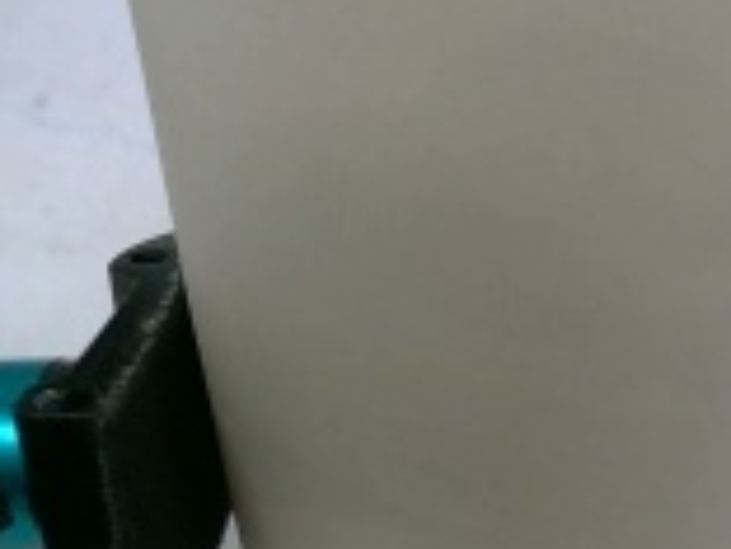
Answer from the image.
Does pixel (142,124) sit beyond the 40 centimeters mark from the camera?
no
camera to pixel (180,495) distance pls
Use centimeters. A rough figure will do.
8 centimeters
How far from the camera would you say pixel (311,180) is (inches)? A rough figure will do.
2 inches
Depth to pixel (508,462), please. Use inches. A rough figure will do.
2 inches
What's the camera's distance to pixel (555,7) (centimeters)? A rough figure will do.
4 centimeters
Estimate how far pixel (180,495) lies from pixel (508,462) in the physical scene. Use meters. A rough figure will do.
0.03 meters
